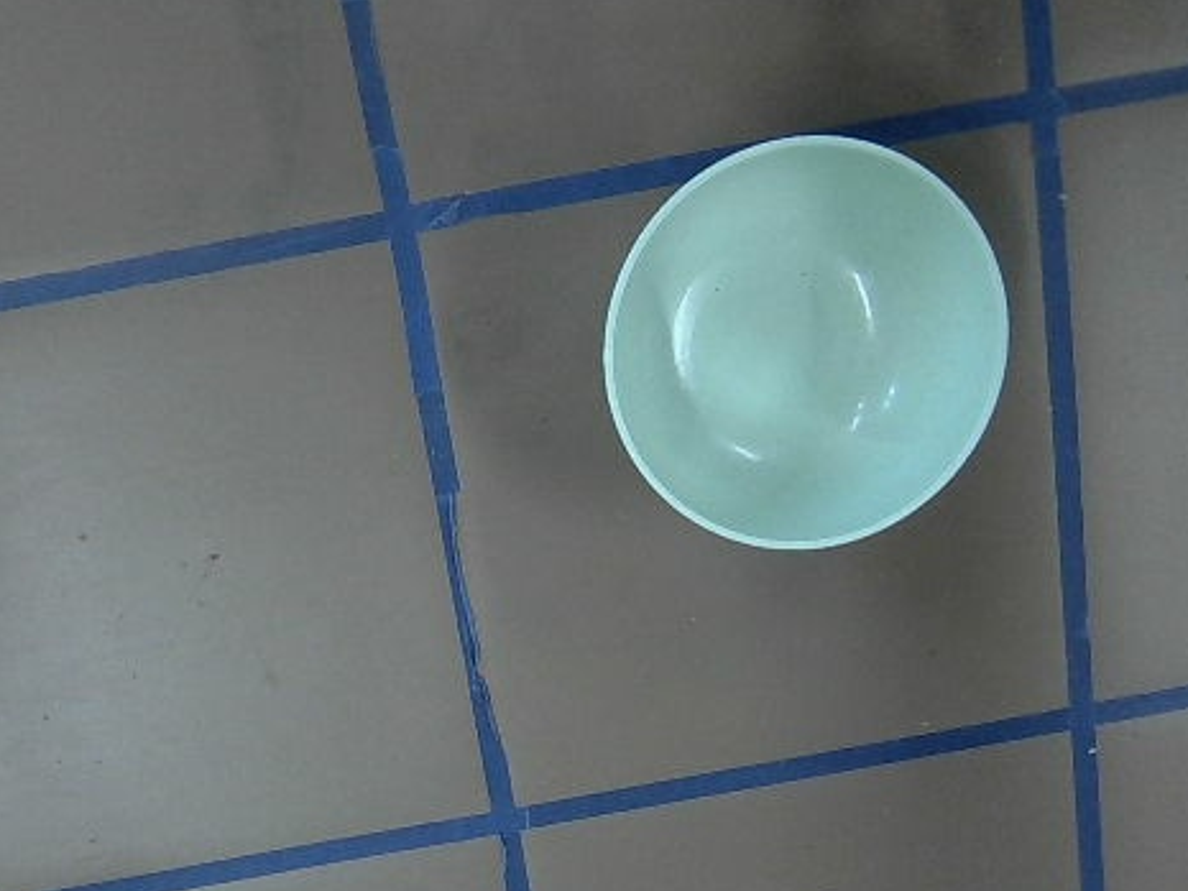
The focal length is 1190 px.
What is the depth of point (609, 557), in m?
0.47
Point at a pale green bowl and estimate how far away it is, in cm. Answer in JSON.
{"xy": [808, 320], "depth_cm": 44.4}
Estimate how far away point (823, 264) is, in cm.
43.7
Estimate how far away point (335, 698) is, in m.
0.47
